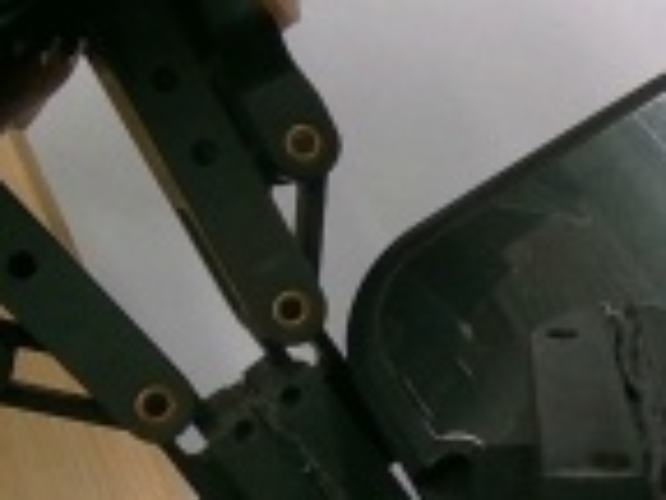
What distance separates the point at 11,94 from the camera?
146mm

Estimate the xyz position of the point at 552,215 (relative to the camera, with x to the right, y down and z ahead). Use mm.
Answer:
(30, -5, 134)

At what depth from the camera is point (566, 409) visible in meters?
0.085

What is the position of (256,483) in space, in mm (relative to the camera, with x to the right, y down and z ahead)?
(-10, 32, 140)

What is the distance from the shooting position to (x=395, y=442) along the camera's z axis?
0.371 feet

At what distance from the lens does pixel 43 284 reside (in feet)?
0.440

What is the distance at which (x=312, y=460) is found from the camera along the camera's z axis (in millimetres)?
142

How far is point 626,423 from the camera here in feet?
0.270

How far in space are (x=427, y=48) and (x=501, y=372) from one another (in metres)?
0.170

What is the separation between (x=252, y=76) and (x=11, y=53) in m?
0.029

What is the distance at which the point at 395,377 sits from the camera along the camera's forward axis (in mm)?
128

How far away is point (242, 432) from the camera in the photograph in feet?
0.459

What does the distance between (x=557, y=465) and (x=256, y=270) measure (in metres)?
0.071

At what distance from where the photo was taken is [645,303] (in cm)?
10.5

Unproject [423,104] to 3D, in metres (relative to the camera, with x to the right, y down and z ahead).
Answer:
(0.024, -0.036, 0.257)
